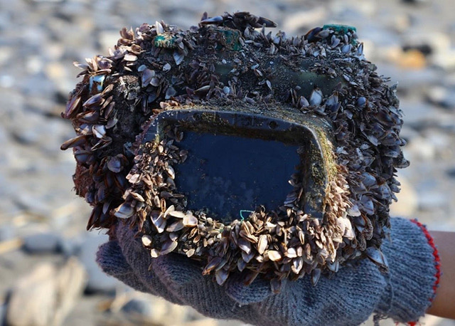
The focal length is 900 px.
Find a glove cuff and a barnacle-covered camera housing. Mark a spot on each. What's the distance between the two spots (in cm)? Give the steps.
Glove cuff: pixel (409, 272), depth ≈ 54.0 cm
Barnacle-covered camera housing: pixel (241, 146), depth ≈ 45.6 cm
Difference in the image plane ≈ 12.6 cm
Depth difference = 54.0 − 45.6 = 8.4 cm
Distance = √(difference in the image plane² + depth difference²) = √(12.6² + 8.4²) = 15.1 cm
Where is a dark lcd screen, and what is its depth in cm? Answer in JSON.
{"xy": [234, 173], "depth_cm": 45.7}
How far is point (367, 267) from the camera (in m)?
0.50
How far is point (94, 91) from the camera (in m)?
0.48
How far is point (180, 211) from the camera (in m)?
0.46
